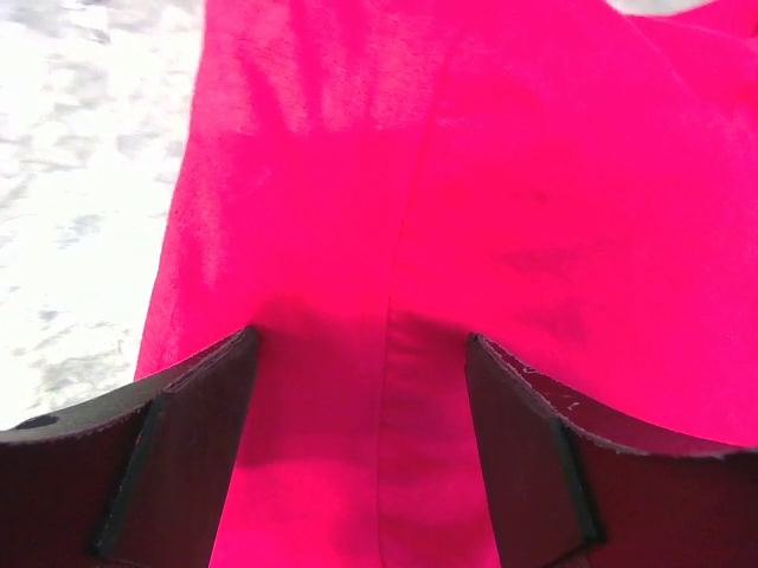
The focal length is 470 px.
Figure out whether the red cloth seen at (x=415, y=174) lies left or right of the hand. right
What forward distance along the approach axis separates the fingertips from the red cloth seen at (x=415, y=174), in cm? 4.5
